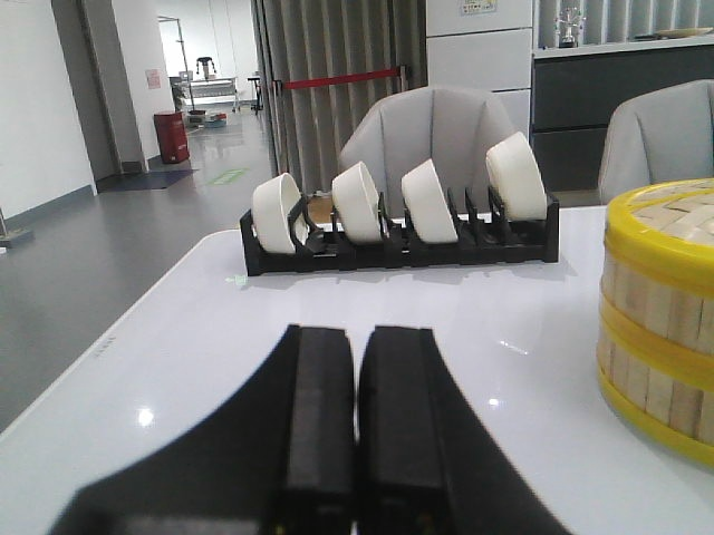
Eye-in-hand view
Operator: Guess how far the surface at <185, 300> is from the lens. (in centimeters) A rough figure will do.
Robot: The surface at <185, 300> sits about 68 centimeters away.
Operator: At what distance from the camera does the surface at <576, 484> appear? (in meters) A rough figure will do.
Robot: Its depth is about 0.35 meters.
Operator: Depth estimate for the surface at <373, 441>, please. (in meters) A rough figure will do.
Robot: It's 0.08 meters away.
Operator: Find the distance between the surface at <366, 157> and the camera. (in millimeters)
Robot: That's 1549 millimeters.
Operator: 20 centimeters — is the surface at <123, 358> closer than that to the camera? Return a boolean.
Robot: False
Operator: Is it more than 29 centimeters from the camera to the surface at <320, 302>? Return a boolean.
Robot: True
